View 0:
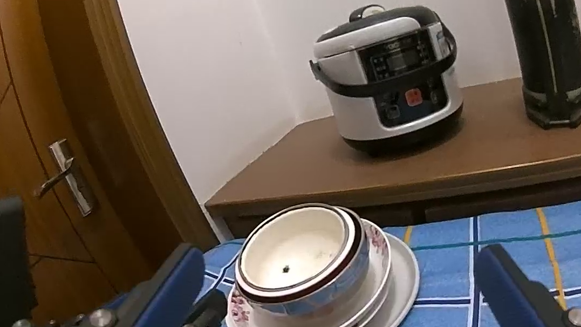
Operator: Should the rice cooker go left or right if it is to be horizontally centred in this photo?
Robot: Left
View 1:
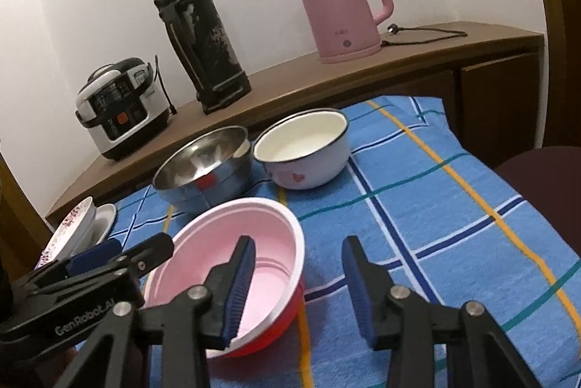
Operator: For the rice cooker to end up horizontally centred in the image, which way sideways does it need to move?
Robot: Right
